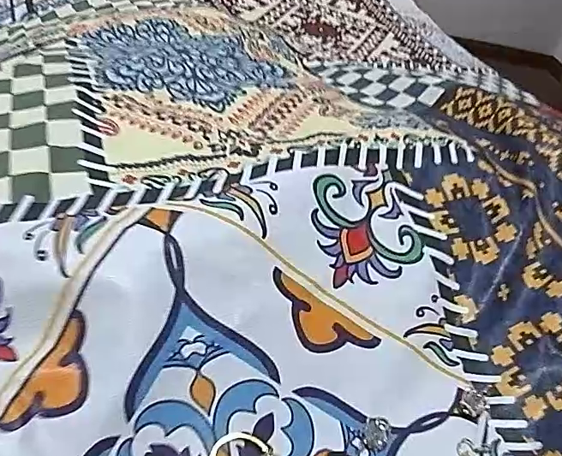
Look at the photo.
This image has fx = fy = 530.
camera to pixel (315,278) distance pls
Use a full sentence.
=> The camera is separated from pixel (315,278) by 179 mm.
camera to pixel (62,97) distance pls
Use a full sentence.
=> The camera is separated from pixel (62,97) by 208 mm.
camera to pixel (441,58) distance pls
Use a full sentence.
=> The camera is separated from pixel (441,58) by 517 mm.
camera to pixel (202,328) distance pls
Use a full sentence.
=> The camera is separated from pixel (202,328) by 157 mm.
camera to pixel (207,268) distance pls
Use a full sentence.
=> The camera is separated from pixel (207,268) by 163 mm.
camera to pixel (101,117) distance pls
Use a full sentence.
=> The camera is separated from pixel (101,117) by 210 mm.
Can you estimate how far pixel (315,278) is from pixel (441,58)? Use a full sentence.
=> The distance from pixel (441,58) to pixel (315,278) is 422 mm.
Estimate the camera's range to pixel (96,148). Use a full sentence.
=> The z-distance from the camera to pixel (96,148) is 194 mm.
